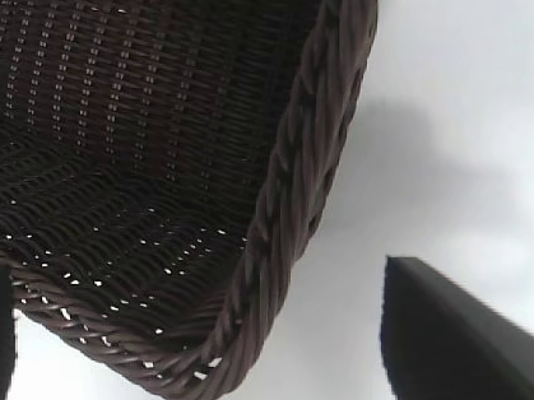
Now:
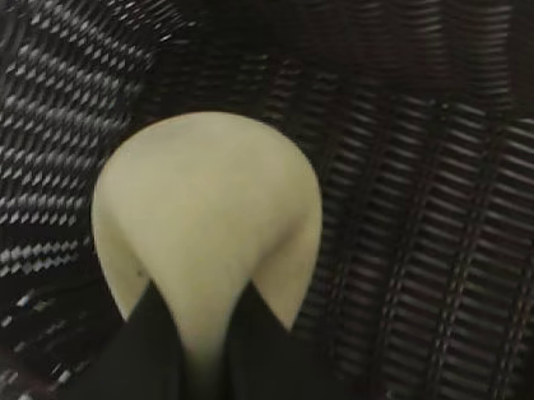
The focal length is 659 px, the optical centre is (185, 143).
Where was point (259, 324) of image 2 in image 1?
on the gripper
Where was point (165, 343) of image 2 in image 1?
on the gripper
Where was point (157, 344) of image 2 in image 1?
on the gripper
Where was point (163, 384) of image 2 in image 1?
on the gripper
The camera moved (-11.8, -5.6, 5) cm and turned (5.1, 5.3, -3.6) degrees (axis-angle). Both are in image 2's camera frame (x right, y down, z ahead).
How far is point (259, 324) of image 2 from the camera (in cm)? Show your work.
Same point in image 1: it moves with the camera, so can't triangulate
Depth by eye ≈ 9.4 cm
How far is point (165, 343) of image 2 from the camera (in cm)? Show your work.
Same point in image 1: it moves with the camera, so can't triangulate
Depth by eye ≈ 9.0 cm
